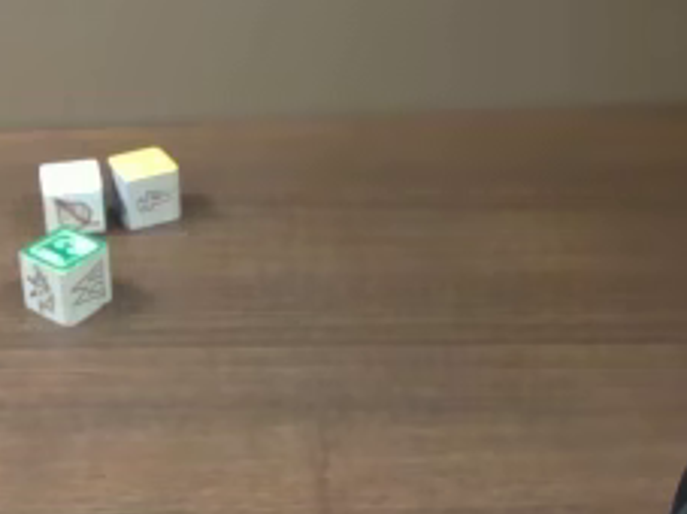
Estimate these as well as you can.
Relative to the camera, the point at (346,143) sits at a depth of 61 cm.
From the viewpoint of this photo, the point at (80,185) is 48 cm away.
The point at (304,219) sits 52 cm from the camera.
